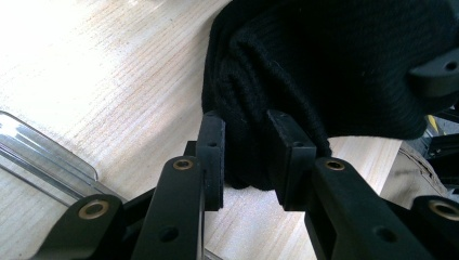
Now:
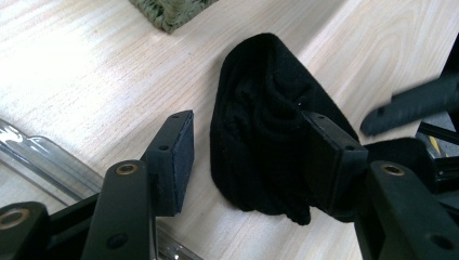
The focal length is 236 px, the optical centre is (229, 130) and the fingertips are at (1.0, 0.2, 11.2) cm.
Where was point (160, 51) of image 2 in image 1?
[137, 17]
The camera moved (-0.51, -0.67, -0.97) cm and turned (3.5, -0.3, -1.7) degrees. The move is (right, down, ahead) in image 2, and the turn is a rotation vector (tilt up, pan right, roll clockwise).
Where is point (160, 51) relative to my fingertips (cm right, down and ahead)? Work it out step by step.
In image 1: (137, 17)
Lens distortion: small
Without the rotation = (137, 17) rotated by (-3.5, 0.3, 1.7) degrees = (144, 32)
Shift in y = 32 - 51 = -19 px
Pixels from centre = 32 - 130 = -98 px
Depth = (focal length * move down - pixels from centre * move ahead) / shift = (236 * (-0.67) - (-98) * (-0.97)) / (-19) = (-158.12 - 95.06) / (-19) = -253.18 / (-19) = 13.3 cm
Right of the camera = (x - centre x) * depth / focal length = (160 - 229) * 13.3 / 236 = -3.9 cm
Down from the camera = (y - centre y) * depth / focal length = (51 - 130) * 13.3 / 236 = -4.5 cm
Offset = (right, down, depth) - fingertips = (-3.9, -4.5, 13.3) - (1.0, 0.2, 11.2) = (-4.9, -4.7, 2.1) cm
Between the fingers? no
